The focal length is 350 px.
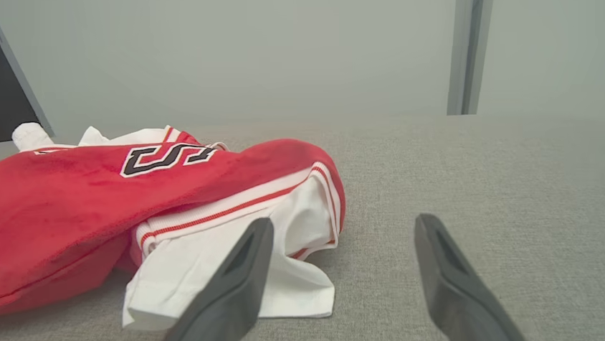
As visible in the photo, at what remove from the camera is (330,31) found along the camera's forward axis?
727 millimetres

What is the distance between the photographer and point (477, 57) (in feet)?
2.304

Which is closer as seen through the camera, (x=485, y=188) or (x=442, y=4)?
(x=485, y=188)

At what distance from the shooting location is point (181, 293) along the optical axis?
0.175 meters

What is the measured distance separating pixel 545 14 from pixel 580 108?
0.222m

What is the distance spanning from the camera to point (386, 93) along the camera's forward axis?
0.768m

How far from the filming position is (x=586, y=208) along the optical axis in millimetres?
256

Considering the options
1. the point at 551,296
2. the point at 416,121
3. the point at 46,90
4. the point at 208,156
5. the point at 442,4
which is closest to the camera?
the point at 551,296

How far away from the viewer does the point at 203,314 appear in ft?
0.238

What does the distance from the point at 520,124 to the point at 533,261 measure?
25.2 cm

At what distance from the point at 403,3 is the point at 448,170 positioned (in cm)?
48.4

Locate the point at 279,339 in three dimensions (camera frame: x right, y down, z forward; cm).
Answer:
(-1.3, 9.5, 19.5)

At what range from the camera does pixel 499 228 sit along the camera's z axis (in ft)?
0.805

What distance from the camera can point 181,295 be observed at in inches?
6.85

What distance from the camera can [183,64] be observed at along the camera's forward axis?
0.811 m

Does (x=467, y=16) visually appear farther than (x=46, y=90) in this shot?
No

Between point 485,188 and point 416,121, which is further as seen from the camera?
point 416,121

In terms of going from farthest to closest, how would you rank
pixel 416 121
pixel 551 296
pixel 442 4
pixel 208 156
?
pixel 442 4, pixel 416 121, pixel 208 156, pixel 551 296

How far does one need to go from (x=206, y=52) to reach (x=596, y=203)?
74.0cm

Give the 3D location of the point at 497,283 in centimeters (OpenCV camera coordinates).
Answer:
(12.2, 7.1, 20.6)

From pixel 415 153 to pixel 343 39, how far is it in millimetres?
444

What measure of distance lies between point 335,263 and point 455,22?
63.0 centimetres

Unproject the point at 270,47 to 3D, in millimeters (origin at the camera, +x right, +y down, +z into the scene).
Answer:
(-65, -254, 760)
